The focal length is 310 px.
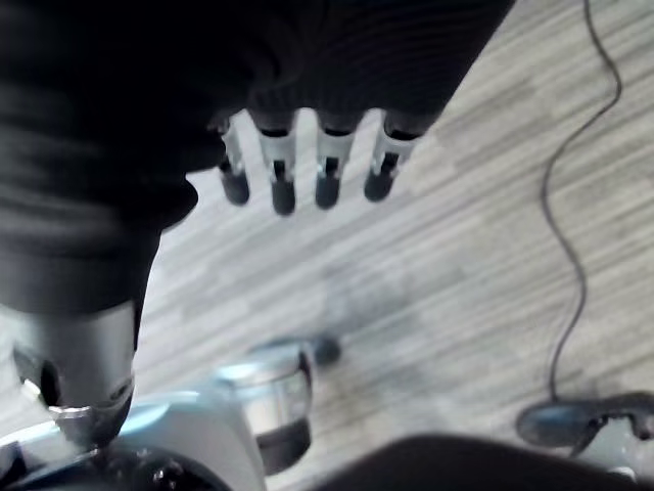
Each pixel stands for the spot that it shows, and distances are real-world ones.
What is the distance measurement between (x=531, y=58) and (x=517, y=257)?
0.367m

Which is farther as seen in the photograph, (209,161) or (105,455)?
(105,455)

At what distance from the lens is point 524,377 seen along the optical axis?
495mm

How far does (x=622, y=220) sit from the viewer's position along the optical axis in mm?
489

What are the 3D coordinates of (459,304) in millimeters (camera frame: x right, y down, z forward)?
(242, 83, 532)

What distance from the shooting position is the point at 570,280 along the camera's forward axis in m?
0.496

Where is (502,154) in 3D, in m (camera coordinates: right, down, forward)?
(0.325, -0.179, 0.548)

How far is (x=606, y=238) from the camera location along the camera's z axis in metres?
0.491

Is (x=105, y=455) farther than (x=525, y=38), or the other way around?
(x=525, y=38)

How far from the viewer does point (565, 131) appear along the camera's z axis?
52.8cm

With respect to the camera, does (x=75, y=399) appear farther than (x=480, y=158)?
No

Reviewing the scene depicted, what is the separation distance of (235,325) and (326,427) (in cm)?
25.9

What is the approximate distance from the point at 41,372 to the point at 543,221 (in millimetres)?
633

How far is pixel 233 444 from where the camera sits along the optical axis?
0.269 meters

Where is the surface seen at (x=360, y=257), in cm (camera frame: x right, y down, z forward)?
(7.8, 0.2, 58.6)

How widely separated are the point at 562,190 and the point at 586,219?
5.9 cm

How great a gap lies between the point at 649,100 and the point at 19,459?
87.7 cm

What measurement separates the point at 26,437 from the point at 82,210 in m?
0.214

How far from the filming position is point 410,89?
78mm

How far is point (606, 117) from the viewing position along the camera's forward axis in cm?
51.5

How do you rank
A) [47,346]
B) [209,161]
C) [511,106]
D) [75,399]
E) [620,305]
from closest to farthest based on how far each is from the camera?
[209,161] → [47,346] → [75,399] → [620,305] → [511,106]

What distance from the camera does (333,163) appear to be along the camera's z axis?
16.6 centimetres

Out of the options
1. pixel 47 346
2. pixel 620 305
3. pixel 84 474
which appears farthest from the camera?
pixel 620 305
